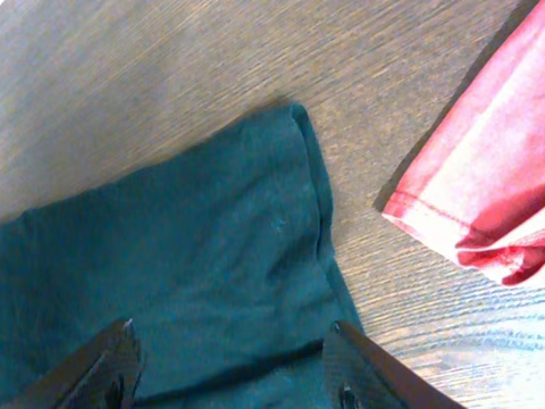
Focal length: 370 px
In which direction, right or left, would the red cloth at (494, 198) travel across the frame if it were taken away from the middle?
Answer:
right
If the image were mistakenly rotated 180 degrees, which side of centre would the green cloth at (189, 249) land on, left or right?
Answer:
right
If the robot kept only the right half of the image, would the part of the red cloth at (494, 198) still be visible?
Answer:
yes
